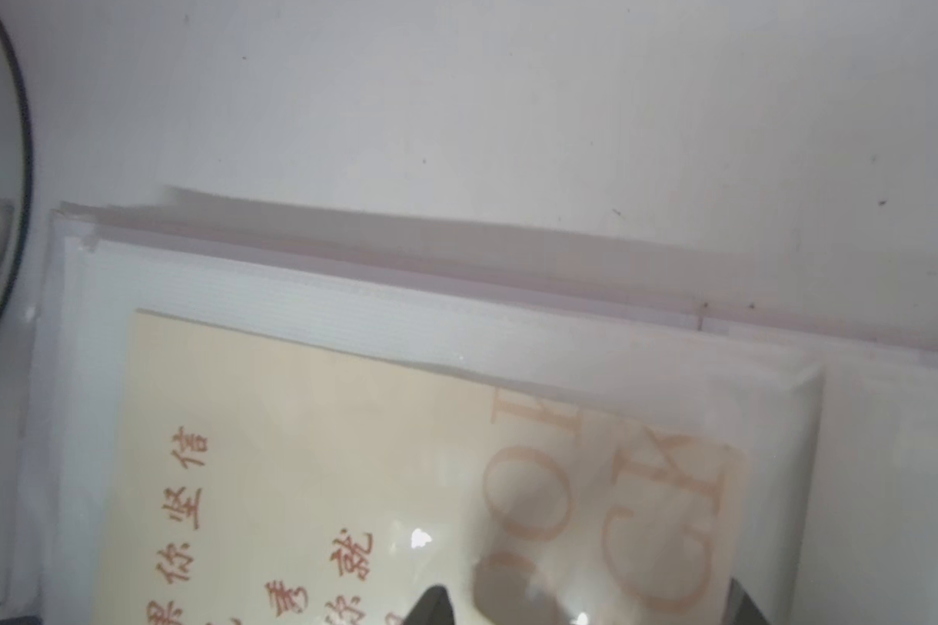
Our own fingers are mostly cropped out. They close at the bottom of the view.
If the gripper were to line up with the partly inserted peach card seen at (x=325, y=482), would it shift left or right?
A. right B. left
B

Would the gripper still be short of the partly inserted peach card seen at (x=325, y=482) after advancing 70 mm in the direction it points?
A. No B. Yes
A

